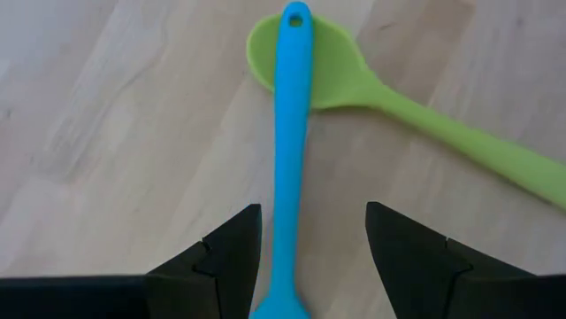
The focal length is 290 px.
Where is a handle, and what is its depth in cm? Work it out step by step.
Pixel: (294, 53)
Opposite edges: (275, 148), (303, 149)
Span in pixels = sqrt((303 - 275)^2 + (149 - 148)^2) = 28 px
Real span: about 1.4 cm
Depth = focal length * real span / span in pixels = 290 * 1.4 / 28 = 14.5 cm
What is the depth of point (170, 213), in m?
0.15
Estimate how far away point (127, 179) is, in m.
0.16
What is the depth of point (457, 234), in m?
0.14
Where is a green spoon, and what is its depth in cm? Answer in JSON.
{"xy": [347, 84], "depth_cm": 13.8}
